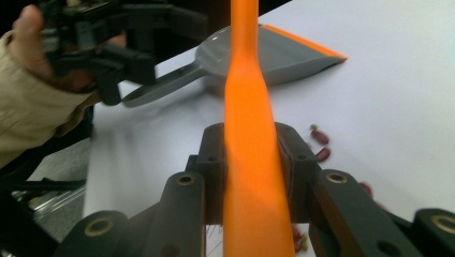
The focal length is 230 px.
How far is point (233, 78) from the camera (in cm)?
9.7
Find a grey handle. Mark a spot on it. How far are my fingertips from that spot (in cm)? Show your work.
Where the fingertips would meet: pixel (245, 141), depth ≈ 11.2 cm
Grey handle: pixel (174, 80), depth ≈ 28.7 cm
Ahead = object depth - fingertip depth = 28.7 - 11.2 = 17.5 cm
Right of the fingertips ≈ -7.4 cm
Down from the fingertips ≈ -6.5 cm
Total distance = √(ahead² + right² + down²) = √(17.5² + (-7.4)² + (-6.5)²) = 20.1 cm
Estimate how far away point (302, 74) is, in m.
0.260
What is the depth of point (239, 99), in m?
0.091
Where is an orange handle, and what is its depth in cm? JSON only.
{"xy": [257, 222], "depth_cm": 6.7}
